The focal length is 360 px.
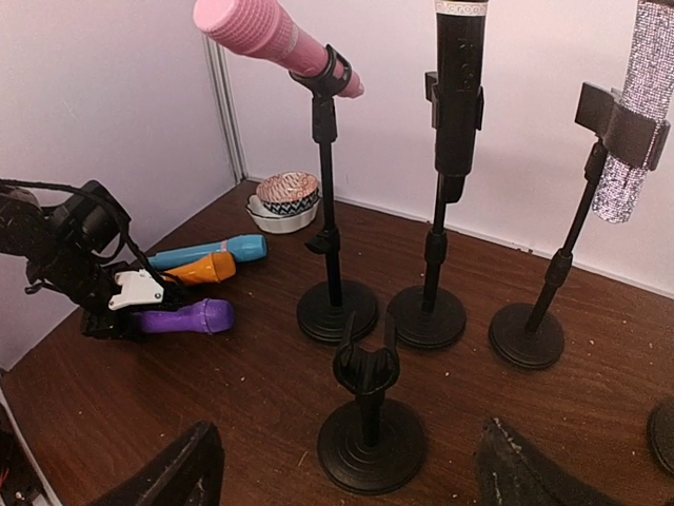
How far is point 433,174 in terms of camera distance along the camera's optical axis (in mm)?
628

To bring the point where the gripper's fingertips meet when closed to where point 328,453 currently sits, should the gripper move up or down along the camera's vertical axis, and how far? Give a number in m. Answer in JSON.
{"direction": "down", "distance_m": 0.154}

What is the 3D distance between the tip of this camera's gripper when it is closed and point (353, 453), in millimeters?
274

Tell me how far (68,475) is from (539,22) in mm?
870

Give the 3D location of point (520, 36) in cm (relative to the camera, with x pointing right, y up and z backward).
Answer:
(26.1, 31.2, -41.3)

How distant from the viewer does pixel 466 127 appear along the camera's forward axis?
9.70 inches

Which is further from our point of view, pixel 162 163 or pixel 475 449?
pixel 162 163

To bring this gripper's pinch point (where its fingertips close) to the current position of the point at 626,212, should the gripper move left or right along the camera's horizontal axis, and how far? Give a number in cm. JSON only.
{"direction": "right", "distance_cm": 23.7}

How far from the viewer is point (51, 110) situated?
42.9cm

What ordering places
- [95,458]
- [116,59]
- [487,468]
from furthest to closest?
1. [116,59]
2. [95,458]
3. [487,468]

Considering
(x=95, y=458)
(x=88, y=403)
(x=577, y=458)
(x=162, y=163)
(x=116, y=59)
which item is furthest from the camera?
(x=162, y=163)

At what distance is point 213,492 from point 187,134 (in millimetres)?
775

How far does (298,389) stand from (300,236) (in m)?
0.305

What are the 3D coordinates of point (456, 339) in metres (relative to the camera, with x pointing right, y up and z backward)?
(0.150, -0.117, -0.443)

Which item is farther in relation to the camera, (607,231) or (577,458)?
(607,231)

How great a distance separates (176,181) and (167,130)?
4.66 inches

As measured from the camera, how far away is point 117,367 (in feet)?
1.397

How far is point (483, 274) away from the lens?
53.7cm

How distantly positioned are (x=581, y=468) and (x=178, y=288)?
52.8 centimetres

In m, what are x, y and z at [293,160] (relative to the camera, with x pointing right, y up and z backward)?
(-0.109, 0.200, -0.779)

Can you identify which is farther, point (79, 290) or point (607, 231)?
point (607, 231)

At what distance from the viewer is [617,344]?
1.308 ft

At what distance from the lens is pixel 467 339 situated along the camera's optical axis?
442 millimetres

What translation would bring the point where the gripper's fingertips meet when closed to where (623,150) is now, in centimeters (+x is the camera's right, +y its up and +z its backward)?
(21.2, 13.0, -11.3)

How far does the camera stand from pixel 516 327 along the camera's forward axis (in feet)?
1.403

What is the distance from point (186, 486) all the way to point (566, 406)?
43.3cm

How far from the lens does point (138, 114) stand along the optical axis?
1.936 feet
